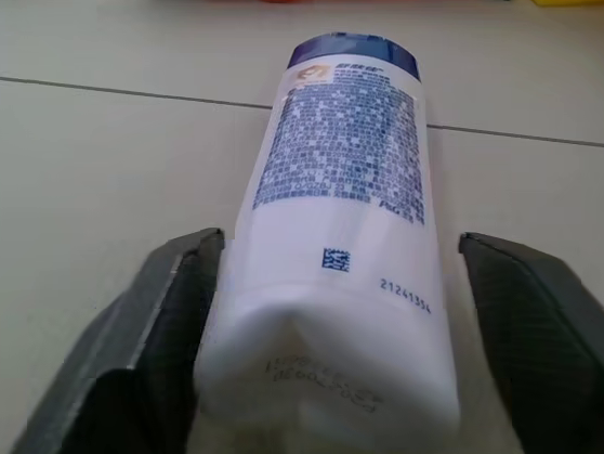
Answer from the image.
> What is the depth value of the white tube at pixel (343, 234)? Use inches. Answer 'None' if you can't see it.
approximately 3.0 in
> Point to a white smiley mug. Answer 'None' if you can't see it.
None
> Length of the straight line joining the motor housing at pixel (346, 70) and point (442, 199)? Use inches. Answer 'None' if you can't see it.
None
